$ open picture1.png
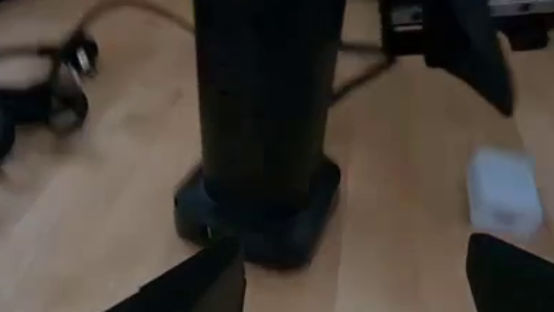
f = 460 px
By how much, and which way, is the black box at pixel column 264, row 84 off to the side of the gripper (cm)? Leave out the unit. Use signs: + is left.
2.9
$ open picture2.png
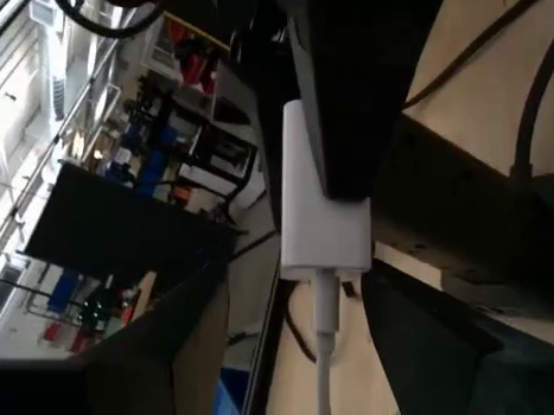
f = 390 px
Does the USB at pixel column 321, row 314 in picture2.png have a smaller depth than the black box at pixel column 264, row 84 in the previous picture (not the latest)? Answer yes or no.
yes
